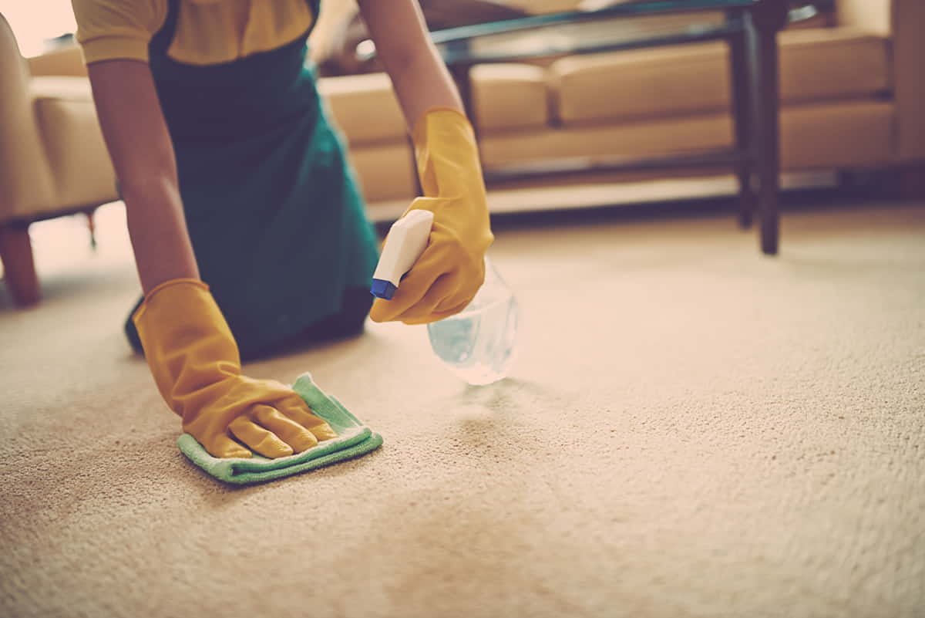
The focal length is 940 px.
What would you say the width of the transparent plastic bottle at (479, 333) is in cm? A rough figure will do. 10 cm.
What is the true length of the white spray nozzle, not its size in pixels in cm? A rough figure will do. 9 cm.
The transparent plastic bottle at (479, 333) or the white spray nozzle: which one is farther away from the camera? The transparent plastic bottle.
For my lab report, what is the width of the white spray nozzle in cm? A rough figure will do. 3 cm.
